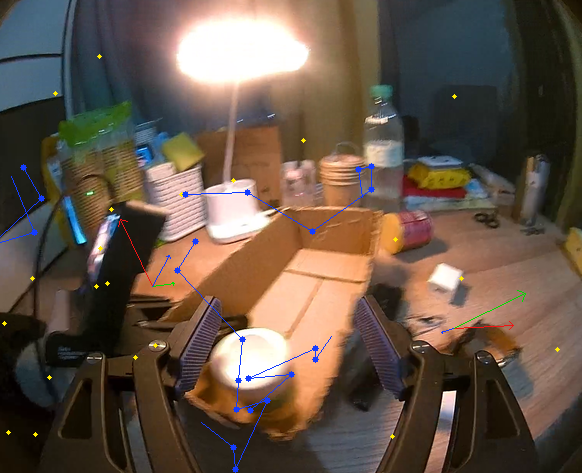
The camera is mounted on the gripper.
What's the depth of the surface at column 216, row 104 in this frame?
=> 0.453 m or so.
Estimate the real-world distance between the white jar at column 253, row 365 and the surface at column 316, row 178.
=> Somewhere around 0.342 m.
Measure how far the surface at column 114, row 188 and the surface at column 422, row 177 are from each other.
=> About 0.567 m apart.
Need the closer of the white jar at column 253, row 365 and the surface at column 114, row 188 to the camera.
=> That would be the white jar at column 253, row 365.
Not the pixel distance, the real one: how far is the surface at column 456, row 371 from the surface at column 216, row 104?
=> About 0.568 m.
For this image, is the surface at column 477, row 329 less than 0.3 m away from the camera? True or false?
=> True
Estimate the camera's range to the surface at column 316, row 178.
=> Looks like 0.396 m.
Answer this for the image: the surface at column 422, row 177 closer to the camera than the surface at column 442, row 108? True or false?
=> True
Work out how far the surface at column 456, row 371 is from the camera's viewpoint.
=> Around 0.059 m.
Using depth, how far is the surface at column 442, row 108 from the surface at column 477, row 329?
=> About 0.637 m apart.
